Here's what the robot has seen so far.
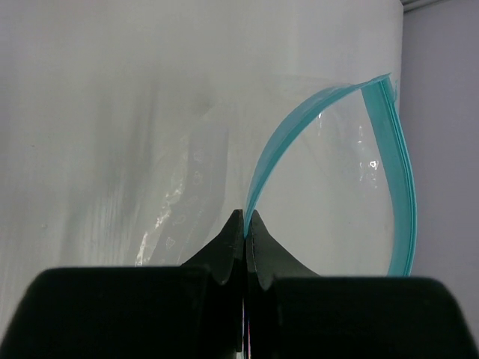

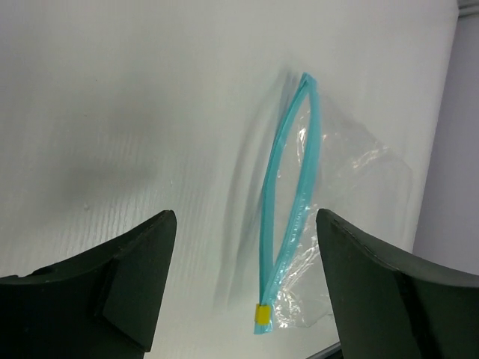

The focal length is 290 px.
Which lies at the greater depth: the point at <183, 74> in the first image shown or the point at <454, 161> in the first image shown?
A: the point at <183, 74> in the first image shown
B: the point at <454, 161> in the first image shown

B

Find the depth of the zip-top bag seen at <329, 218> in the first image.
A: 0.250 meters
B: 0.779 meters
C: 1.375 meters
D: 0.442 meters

D

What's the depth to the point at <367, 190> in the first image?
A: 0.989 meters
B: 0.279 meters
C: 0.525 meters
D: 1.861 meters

C

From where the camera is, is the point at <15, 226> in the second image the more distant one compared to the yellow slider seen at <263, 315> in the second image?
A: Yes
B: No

B

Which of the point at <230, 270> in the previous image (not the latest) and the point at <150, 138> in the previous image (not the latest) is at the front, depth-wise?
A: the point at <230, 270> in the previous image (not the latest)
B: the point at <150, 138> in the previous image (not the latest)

A

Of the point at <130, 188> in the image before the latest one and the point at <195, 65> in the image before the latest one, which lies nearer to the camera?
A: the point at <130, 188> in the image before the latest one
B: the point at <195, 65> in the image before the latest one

A

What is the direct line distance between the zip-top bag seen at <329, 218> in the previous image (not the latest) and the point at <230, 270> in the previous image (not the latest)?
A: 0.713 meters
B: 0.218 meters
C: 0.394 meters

C

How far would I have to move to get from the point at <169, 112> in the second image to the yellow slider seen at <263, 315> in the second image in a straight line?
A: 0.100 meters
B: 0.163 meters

B

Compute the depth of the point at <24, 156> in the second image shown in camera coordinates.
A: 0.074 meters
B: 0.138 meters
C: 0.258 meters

B

